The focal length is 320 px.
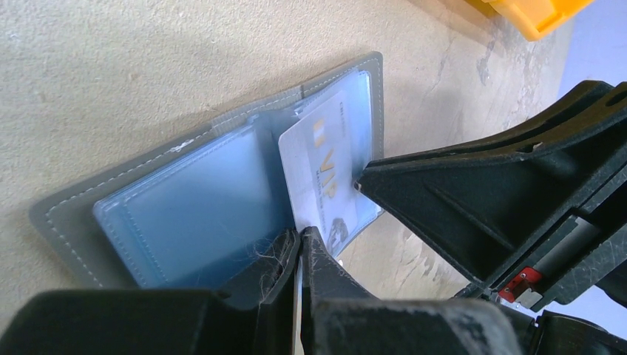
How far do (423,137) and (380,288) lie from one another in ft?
0.392

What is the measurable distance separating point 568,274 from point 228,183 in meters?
0.142

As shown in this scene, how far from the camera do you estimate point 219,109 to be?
0.123 metres

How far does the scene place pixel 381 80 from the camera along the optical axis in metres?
0.188

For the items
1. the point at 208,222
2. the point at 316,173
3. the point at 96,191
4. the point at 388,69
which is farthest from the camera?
the point at 388,69

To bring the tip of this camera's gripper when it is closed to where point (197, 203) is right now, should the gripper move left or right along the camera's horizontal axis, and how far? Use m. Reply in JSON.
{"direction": "left", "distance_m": 0.038}

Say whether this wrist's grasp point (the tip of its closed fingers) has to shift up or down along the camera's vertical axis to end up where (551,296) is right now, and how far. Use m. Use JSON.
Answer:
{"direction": "down", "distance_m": 0.023}

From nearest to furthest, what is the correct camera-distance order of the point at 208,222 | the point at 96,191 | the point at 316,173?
the point at 96,191, the point at 208,222, the point at 316,173

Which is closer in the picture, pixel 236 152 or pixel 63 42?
pixel 63 42

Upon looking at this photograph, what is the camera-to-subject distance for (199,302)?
0.032 m

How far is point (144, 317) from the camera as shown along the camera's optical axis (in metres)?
0.031

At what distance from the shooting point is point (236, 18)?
4.71 inches

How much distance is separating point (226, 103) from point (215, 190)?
34 millimetres

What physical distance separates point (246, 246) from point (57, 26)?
0.098m

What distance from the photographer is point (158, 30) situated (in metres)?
0.103

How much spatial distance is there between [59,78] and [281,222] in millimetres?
97

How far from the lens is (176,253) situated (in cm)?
11.8

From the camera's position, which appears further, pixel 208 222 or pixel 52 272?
pixel 208 222

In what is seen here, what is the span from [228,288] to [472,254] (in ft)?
0.403

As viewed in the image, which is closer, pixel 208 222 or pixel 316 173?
pixel 208 222

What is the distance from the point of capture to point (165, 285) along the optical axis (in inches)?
4.62

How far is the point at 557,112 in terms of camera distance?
0.150m

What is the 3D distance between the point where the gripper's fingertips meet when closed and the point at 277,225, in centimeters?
1.2

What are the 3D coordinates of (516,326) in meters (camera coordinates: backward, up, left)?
(-0.355, -0.165, -0.224)

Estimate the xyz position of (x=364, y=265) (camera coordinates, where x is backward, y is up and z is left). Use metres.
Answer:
(-0.219, -0.059, -0.032)

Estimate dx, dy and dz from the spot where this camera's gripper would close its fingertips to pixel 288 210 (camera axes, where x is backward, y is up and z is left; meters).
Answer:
(-0.005, 0.011, 0.006)

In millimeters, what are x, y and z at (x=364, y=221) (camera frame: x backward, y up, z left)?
(-198, -25, -28)
